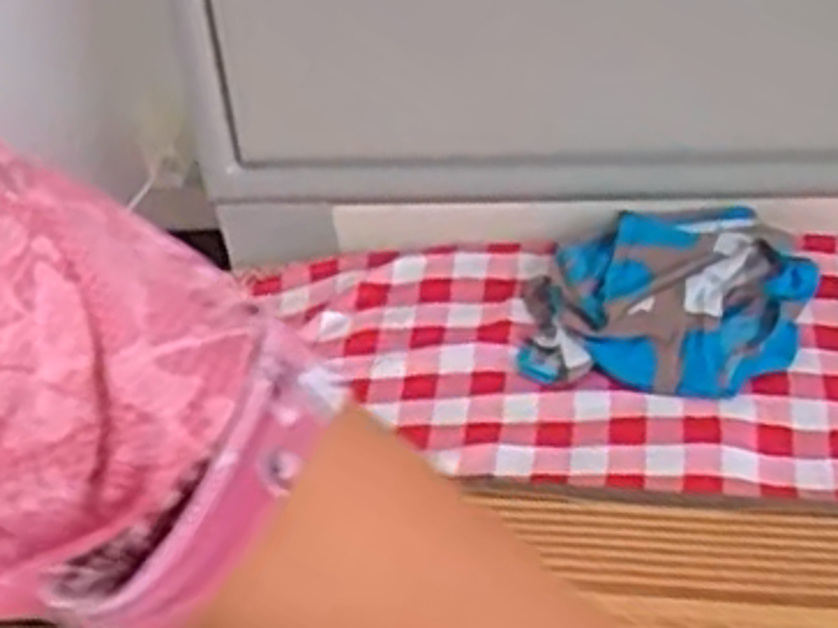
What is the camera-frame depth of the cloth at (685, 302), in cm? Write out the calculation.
Opposite edges: (526, 283), (804, 310)
Real size parallel to the image plane ≈ 20.1 cm
Size in the image = √((804 − 526)² + (310 − 283)²) = 279 px
Focal length ≈ 1320 px
Depth = focal length × real size ÷ size in the image = 1320 × 20.1 ÷ 279 = 95.1 cm
